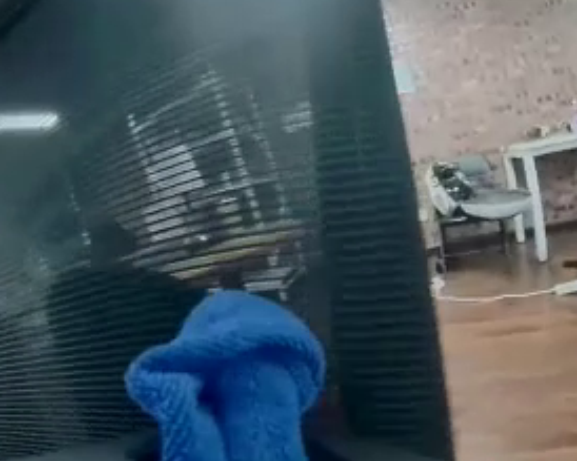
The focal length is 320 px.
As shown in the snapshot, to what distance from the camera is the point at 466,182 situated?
79.24 inches

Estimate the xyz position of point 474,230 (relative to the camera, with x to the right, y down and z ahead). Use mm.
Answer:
(1377, -22, 2220)

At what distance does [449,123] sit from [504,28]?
846mm

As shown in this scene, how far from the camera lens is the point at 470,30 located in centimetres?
205.1

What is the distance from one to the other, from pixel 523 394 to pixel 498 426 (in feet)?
0.556

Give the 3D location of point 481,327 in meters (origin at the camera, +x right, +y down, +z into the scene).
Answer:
(0.883, 0.416, 1.306)

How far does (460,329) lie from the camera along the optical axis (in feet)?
4.398

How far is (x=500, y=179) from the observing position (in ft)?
7.024

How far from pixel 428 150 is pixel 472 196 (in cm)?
60.3

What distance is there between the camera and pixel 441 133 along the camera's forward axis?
2.258 metres

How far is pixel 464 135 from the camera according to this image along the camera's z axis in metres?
2.196

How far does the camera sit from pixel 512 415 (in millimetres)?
794

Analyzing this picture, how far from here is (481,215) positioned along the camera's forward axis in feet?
5.535

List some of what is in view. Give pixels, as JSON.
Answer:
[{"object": "cloth", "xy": [228, 451]}]
